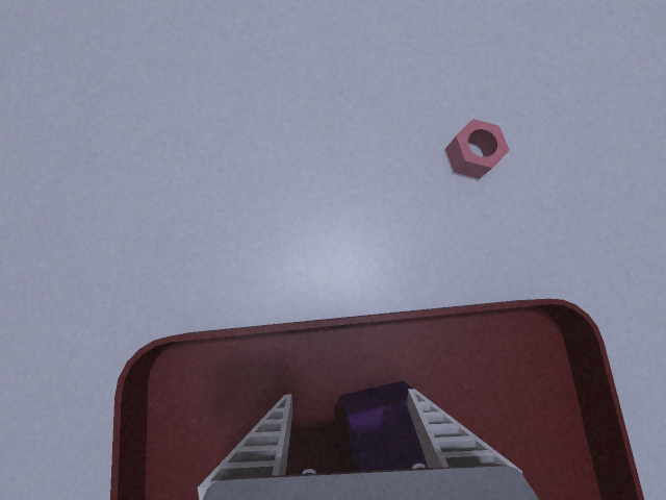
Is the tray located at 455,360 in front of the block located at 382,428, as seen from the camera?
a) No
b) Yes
a
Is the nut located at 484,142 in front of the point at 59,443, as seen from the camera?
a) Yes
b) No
b
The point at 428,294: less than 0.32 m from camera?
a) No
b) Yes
b
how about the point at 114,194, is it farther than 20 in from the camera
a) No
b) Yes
a
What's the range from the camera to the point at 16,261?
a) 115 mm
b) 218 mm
b
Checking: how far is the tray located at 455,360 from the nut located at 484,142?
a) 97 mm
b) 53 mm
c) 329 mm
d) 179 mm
d
